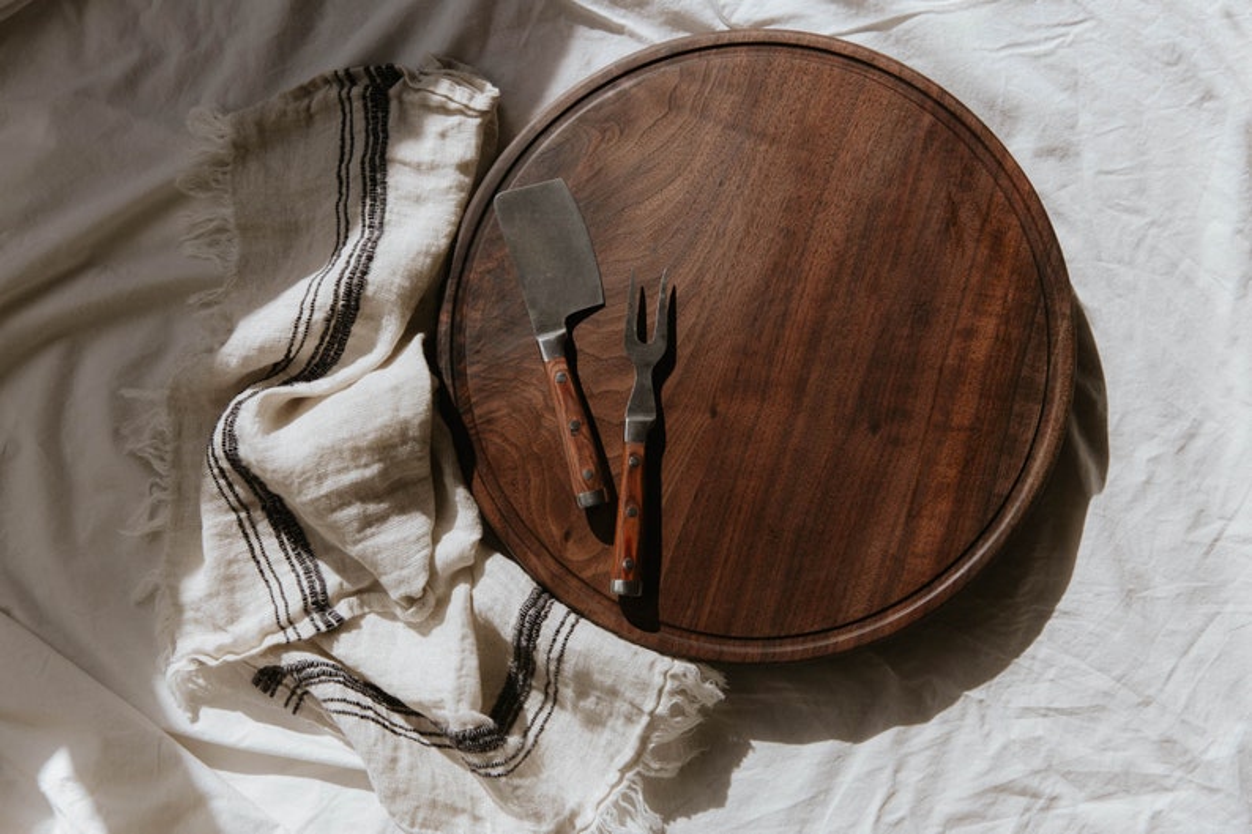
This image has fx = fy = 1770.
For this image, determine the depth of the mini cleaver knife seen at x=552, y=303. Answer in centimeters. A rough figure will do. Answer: 110 centimeters
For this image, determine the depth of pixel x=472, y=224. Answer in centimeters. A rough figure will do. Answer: 113 centimeters
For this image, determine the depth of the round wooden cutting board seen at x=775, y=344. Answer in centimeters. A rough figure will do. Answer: 110 centimeters
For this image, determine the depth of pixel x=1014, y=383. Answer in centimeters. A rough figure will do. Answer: 108 centimeters
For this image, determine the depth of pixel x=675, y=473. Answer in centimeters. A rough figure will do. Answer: 109 centimeters
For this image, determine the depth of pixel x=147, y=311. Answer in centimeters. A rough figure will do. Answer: 121 centimeters
